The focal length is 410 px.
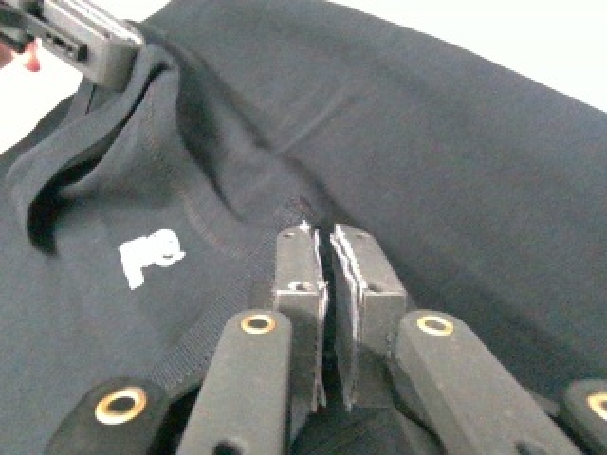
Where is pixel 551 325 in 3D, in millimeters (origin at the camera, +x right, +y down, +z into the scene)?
(73, 29, 125)

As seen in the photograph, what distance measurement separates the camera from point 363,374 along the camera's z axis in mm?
82

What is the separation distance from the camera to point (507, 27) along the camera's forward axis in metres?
0.191

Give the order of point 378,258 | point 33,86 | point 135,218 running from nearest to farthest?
point 378,258
point 135,218
point 33,86

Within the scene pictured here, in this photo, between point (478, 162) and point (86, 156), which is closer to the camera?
point (478, 162)

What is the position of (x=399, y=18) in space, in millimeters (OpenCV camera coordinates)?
(49, -108, 214)

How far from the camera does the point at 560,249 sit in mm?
134

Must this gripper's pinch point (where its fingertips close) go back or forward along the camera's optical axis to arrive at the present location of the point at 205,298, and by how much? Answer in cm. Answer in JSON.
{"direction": "forward", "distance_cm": 4.0}

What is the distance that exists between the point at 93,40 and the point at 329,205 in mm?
119

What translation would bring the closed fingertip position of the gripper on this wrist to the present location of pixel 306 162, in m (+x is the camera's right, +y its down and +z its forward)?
(-0.001, -0.038, 0.070)

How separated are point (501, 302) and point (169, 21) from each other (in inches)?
10.62

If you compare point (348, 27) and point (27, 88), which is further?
point (27, 88)

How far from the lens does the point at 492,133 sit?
0.164 m

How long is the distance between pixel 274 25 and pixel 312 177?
120mm

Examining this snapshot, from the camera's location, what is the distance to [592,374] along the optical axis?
0.117 meters

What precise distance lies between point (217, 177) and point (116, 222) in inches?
2.06

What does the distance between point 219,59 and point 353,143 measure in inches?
4.42

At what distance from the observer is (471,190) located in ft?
0.504

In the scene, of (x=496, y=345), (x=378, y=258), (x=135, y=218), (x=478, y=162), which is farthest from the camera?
(x=135, y=218)

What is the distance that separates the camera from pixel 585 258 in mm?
131

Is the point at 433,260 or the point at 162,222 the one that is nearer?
the point at 433,260

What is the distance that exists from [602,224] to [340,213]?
0.279 feet

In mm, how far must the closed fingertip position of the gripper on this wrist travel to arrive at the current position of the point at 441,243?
58

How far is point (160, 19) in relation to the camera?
0.283 m

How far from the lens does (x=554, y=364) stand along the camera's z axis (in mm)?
120

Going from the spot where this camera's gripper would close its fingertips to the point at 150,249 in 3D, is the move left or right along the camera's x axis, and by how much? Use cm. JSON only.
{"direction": "left", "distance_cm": 6.7}

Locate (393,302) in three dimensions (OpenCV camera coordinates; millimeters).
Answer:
(17, 14, 78)
